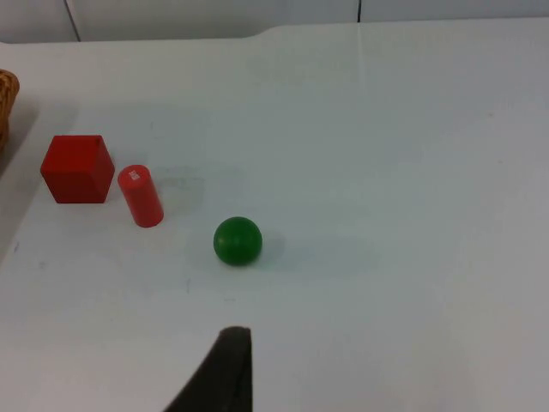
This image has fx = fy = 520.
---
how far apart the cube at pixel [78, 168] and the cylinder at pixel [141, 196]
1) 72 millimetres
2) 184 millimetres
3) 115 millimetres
1)

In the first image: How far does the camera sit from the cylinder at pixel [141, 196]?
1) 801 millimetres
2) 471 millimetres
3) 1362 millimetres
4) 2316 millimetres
2)

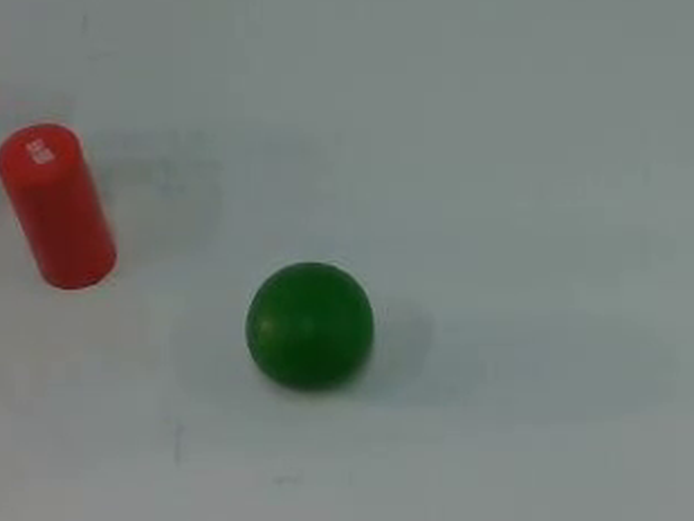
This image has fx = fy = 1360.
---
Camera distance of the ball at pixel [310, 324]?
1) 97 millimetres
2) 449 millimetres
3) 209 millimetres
2)

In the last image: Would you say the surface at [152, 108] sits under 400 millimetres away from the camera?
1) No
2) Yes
1)

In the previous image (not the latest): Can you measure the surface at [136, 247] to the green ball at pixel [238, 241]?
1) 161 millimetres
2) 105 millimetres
2)

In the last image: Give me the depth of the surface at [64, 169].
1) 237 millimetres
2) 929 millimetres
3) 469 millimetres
3)

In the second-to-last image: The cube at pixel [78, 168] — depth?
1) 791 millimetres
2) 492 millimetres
2)

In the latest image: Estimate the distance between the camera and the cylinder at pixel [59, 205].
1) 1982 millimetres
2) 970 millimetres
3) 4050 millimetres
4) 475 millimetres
4)

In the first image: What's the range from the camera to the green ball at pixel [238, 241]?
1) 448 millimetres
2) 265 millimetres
1)

